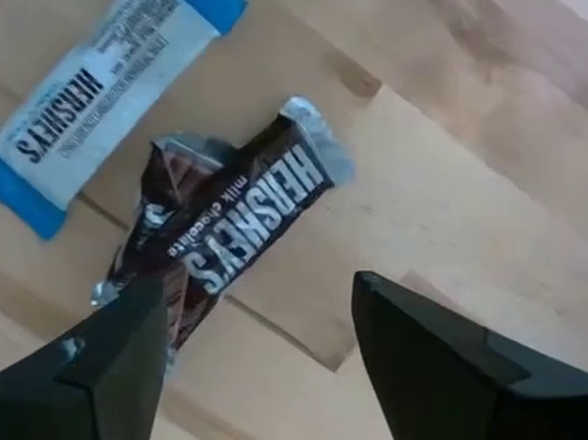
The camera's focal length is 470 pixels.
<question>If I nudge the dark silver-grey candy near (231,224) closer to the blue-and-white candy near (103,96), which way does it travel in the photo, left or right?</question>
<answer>Left</answer>
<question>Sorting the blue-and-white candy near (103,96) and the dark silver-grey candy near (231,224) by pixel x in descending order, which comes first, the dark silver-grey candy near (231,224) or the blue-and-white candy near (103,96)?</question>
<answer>The dark silver-grey candy</answer>
